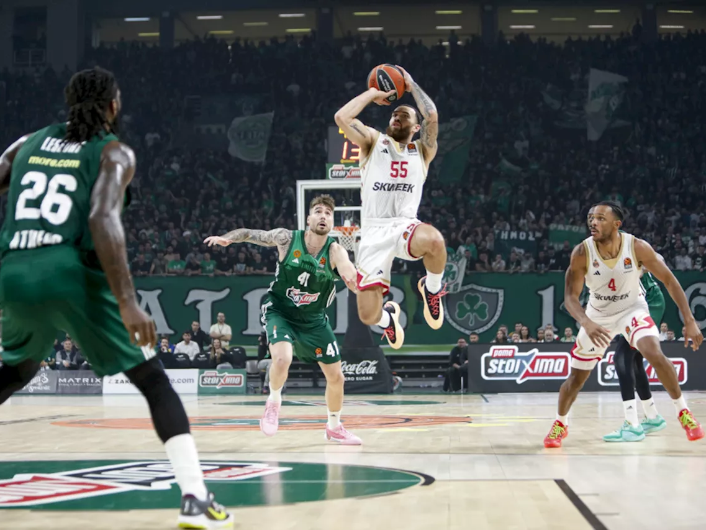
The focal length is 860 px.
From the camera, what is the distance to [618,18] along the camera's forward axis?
1234 inches

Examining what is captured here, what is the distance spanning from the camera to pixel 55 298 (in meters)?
3.65

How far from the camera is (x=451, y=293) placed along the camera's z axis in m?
20.5

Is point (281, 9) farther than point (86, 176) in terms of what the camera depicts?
Yes

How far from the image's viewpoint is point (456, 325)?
20.5 meters

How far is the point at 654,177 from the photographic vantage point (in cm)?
2537

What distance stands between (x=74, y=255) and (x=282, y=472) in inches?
95.5

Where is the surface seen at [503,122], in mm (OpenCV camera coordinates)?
(4740, -4486, 27097)

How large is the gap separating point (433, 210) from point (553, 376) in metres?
8.16

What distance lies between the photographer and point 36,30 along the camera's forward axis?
2998 centimetres

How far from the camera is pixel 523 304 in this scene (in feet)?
67.4

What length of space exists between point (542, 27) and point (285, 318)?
2657 cm

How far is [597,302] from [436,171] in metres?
18.8

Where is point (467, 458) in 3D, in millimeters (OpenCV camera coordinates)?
(849, 1436, 6383)

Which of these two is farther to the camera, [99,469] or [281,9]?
[281,9]

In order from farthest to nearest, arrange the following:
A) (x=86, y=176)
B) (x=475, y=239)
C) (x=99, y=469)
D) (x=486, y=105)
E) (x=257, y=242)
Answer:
(x=486, y=105), (x=475, y=239), (x=257, y=242), (x=99, y=469), (x=86, y=176)

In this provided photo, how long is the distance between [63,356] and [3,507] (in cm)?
1584

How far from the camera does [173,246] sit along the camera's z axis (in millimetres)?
23561

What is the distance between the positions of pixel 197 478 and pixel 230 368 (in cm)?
1473

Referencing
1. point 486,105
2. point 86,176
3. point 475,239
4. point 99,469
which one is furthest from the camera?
point 486,105

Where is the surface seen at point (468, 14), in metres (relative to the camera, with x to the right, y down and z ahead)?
(4.18, -9.07, 31.11)

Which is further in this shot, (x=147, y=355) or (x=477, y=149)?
(x=477, y=149)

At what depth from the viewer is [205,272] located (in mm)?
21686
